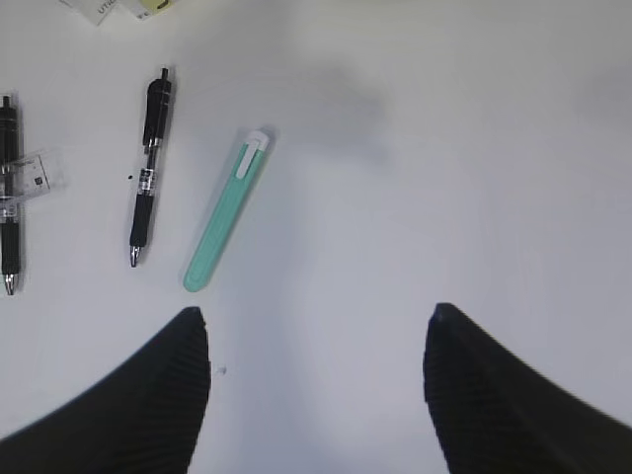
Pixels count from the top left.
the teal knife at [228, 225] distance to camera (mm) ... 352
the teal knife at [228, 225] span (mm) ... 128
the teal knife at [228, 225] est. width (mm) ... 18
